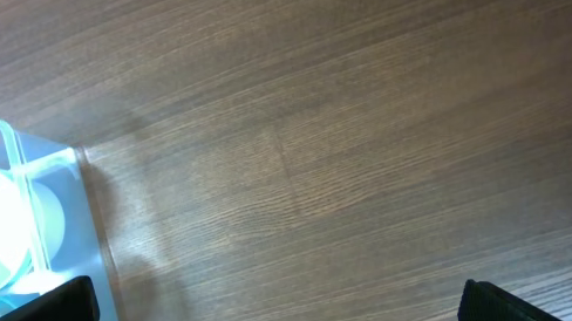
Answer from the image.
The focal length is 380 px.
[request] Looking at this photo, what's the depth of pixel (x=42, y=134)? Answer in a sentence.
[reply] The z-distance from the camera to pixel (x=42, y=134) is 43 centimeters.
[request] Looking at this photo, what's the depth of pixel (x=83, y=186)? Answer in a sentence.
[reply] The z-distance from the camera to pixel (x=83, y=186) is 41 centimeters.
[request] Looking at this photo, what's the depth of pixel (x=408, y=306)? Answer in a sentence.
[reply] The z-distance from the camera to pixel (x=408, y=306) is 35 centimeters.
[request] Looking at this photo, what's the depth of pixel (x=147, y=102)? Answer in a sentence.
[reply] The z-distance from the camera to pixel (x=147, y=102) is 41 centimeters.
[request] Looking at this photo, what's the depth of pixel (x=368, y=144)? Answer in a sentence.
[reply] The z-distance from the camera to pixel (x=368, y=144) is 37 centimeters.
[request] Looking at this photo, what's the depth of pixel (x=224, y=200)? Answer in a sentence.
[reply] The z-distance from the camera to pixel (x=224, y=200) is 39 centimeters.
